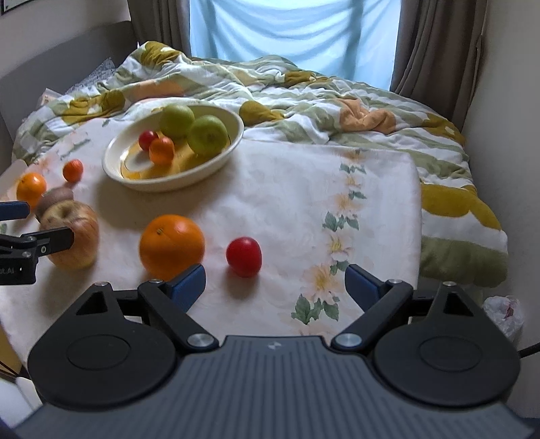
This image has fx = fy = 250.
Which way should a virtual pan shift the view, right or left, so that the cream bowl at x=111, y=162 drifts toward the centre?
left

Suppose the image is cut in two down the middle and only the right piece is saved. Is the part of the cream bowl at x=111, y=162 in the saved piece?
no

